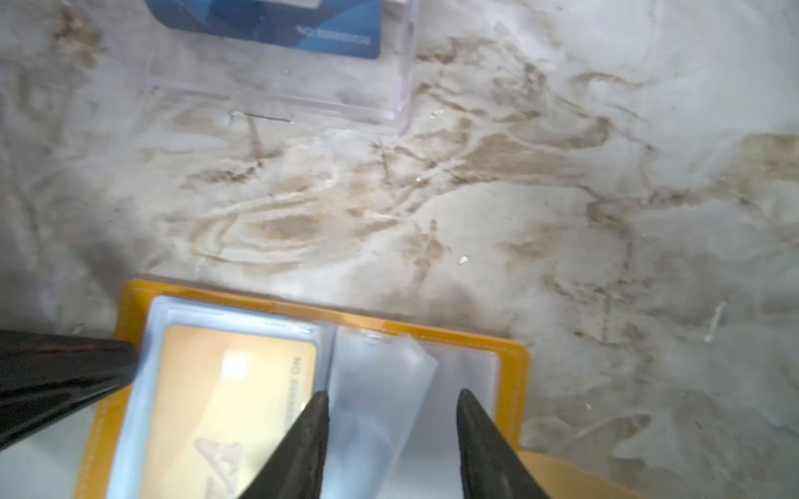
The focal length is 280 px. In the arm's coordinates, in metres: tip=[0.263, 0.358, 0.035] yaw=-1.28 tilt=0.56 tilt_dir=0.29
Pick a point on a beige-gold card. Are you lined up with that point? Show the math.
Beige-gold card: at (234, 381)
Spot straight below the gripper: (390, 385)
Offset right in the image ≈ -0.054 m
Offset up in the image ≈ 0.007 m
Image right, in the arm's axes = (cos(yaw), sin(yaw)) = (cos(-1.28), sin(-1.28)) = (0.287, -0.958)
Image up, in the arm's axes = (-sin(yaw), cos(yaw)) = (0.958, 0.287)
Move = offset right · image right + offset up · image up = -0.054 · (0.287, -0.958) + 0.007 · (0.958, 0.287) = (-0.009, 0.054) m
Goal = tip + move = (0.263, 0.358) + (-0.009, 0.054) = (0.254, 0.412) m
Length of the move = √((-0.009)² + 0.054²) = 0.055 m
Lined up (within 0.02 m)? 0.055 ≥ 0.02, so no
